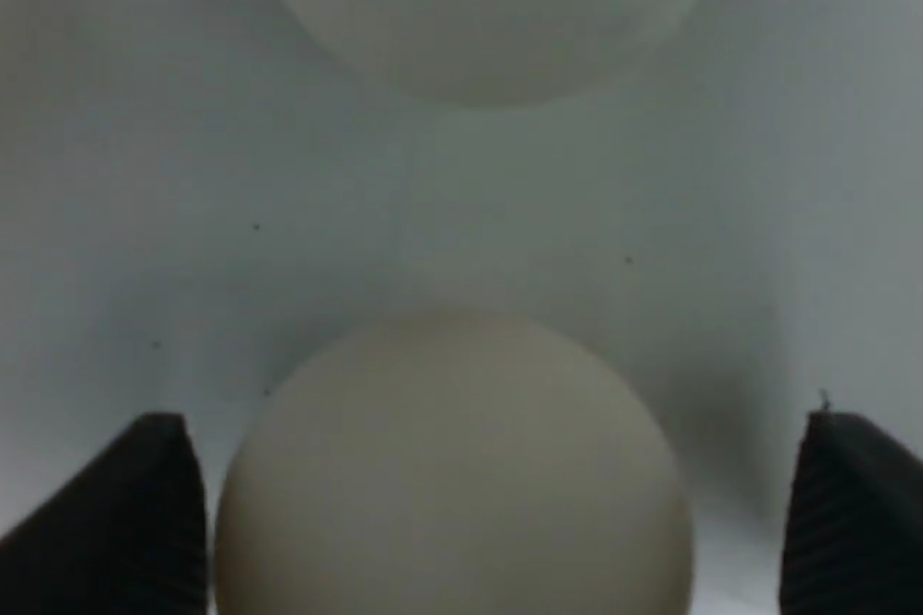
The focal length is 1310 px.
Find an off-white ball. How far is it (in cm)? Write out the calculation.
Location: (454, 541)
Edges: (222, 501), (685, 501)
Apparent span = 685 − 222 = 463 px
Real span ≈ 3.7 cm
Distance = focal length × real span / apparent span = 1310 × 3.7 / 463 = 10.5 cm
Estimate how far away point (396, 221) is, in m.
0.135
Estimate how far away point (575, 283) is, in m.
0.133
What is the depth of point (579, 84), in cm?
9.7
